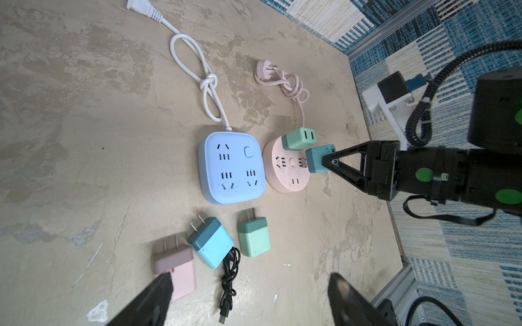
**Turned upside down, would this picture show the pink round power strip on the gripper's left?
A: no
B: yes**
B

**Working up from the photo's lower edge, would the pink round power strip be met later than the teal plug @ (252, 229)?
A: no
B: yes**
B

